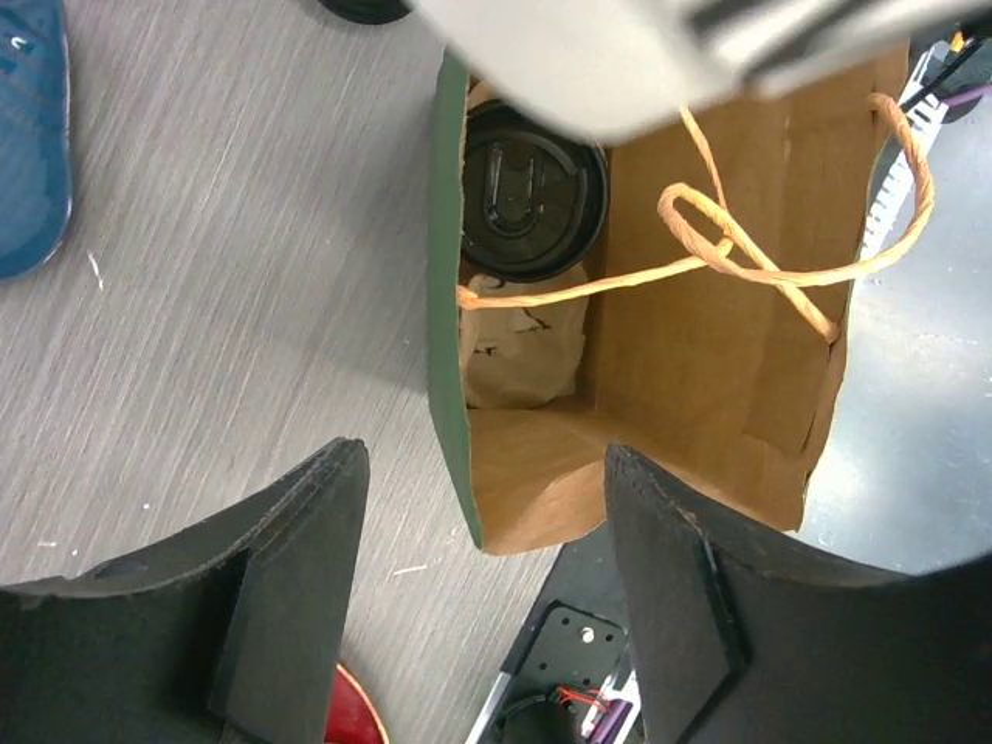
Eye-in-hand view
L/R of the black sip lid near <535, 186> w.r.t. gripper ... right
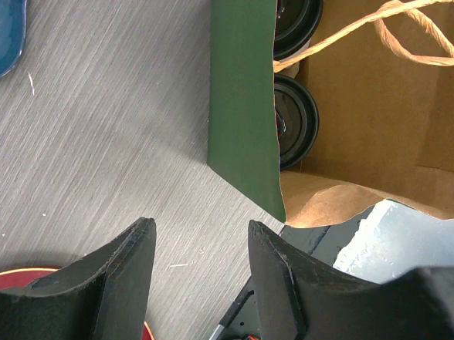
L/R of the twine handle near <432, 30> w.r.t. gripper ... right
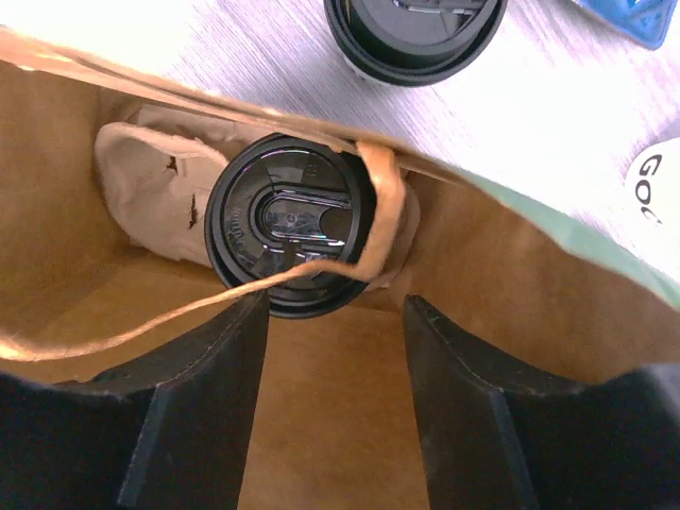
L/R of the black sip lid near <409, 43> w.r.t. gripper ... right
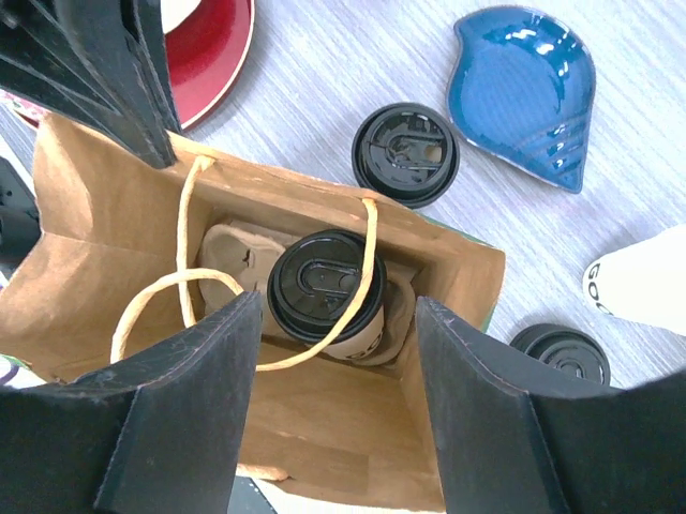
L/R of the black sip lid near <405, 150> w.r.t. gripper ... right
